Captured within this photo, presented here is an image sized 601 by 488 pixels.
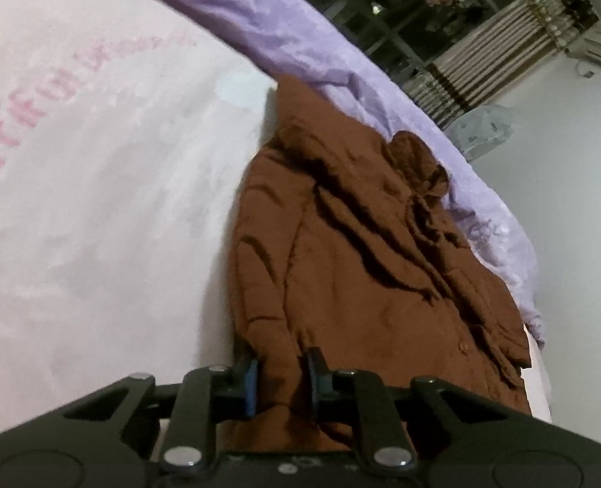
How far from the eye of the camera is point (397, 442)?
0.06 m

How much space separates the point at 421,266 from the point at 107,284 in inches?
11.87

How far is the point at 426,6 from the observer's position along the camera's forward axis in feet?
8.02

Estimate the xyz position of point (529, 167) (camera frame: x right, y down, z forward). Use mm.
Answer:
(1448, -506, 1885)

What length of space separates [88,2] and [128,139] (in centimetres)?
23.3

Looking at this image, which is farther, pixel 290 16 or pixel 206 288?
pixel 290 16

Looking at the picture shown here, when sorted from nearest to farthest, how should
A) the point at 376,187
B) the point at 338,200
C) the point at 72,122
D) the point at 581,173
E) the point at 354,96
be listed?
the point at 72,122 → the point at 338,200 → the point at 376,187 → the point at 354,96 → the point at 581,173

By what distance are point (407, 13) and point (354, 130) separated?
2979 millimetres

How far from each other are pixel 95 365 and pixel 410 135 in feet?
1.90

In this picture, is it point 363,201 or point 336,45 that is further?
point 336,45

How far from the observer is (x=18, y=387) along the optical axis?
3.73 inches

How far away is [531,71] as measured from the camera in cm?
212.3

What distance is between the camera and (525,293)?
88.0 cm

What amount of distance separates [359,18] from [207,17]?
10.269 feet

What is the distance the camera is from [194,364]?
165mm

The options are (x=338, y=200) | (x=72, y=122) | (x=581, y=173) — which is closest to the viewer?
(x=72, y=122)

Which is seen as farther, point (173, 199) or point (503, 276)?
point (503, 276)

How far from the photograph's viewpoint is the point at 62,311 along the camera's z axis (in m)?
0.13

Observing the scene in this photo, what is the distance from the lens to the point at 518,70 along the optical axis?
2088 millimetres

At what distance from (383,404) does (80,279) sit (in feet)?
0.46

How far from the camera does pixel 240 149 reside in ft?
1.05

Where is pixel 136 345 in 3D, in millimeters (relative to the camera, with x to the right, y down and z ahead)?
(-75, 46, 146)

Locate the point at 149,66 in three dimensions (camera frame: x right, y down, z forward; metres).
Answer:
(-0.139, -0.169, 0.284)
